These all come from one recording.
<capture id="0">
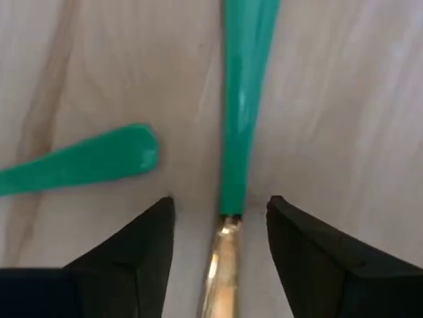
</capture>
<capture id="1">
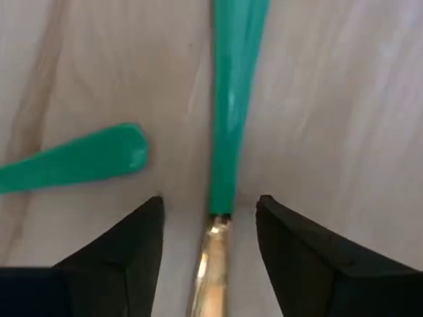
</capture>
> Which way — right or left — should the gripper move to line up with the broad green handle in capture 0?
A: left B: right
A
